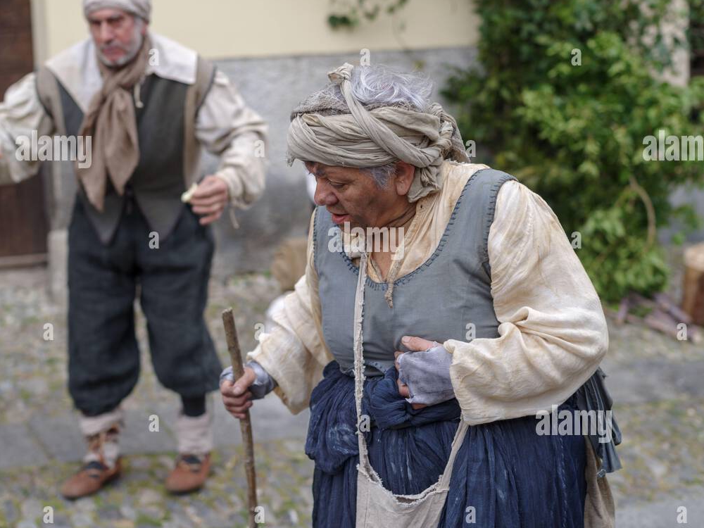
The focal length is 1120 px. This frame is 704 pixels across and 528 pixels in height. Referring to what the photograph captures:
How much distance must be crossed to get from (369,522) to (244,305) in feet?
14.5

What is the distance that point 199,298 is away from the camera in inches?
181

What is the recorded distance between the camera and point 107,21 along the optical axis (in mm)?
4211

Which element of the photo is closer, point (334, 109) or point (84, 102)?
point (334, 109)

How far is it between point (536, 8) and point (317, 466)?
5.07 meters

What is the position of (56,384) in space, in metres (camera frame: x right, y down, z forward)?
(-1.54, 0.63, 5.85)

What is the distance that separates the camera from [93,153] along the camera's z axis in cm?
432

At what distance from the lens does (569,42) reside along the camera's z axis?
705 cm

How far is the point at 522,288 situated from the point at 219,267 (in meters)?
5.07

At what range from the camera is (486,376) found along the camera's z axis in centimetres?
248

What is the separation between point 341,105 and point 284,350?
748 millimetres

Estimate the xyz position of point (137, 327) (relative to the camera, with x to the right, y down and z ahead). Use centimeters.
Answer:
(-129, 38, 676)

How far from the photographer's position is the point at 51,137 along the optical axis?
14.8ft

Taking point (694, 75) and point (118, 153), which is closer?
point (118, 153)

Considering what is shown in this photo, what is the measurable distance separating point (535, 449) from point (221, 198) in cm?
201

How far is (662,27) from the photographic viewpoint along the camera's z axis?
7.80 m

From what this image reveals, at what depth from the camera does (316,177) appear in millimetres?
2638

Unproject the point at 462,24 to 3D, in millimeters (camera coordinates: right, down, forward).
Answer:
(763, -1644, 7704)

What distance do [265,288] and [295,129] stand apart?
15.8 feet

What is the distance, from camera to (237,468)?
490 cm

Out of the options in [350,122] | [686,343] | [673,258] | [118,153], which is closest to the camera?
[350,122]

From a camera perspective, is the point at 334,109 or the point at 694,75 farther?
the point at 694,75

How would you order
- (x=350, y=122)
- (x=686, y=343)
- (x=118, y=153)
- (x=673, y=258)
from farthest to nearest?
(x=673, y=258) → (x=686, y=343) → (x=118, y=153) → (x=350, y=122)
